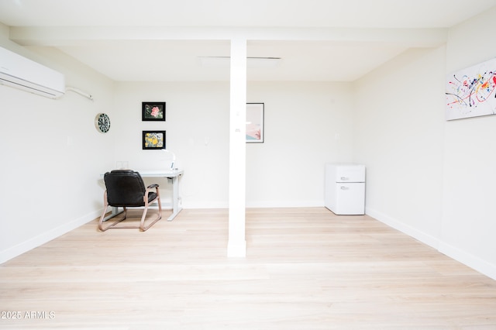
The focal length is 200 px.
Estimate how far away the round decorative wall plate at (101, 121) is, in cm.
341.8
